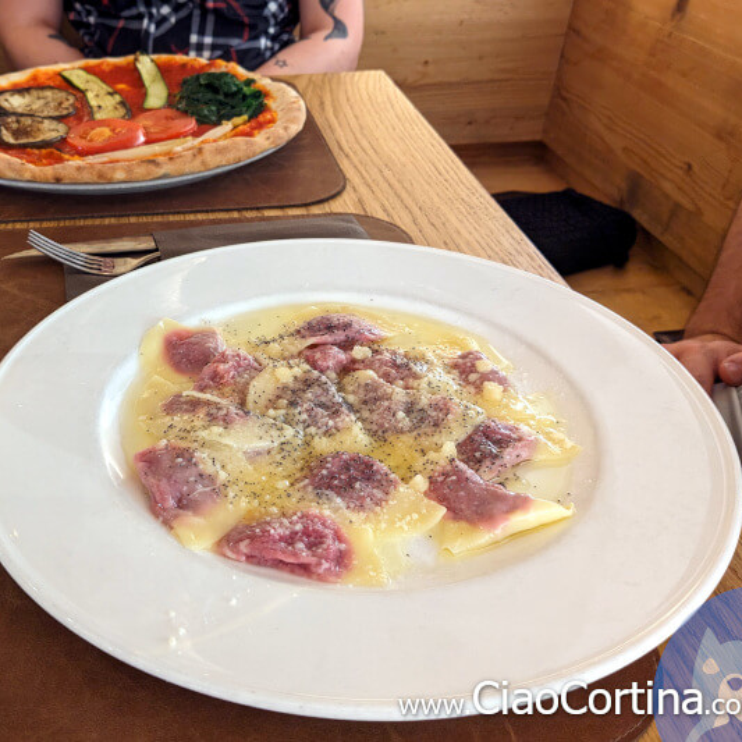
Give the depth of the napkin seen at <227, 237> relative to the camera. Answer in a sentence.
From the lens, the napkin seen at <227, 237> is about 63 centimetres away.
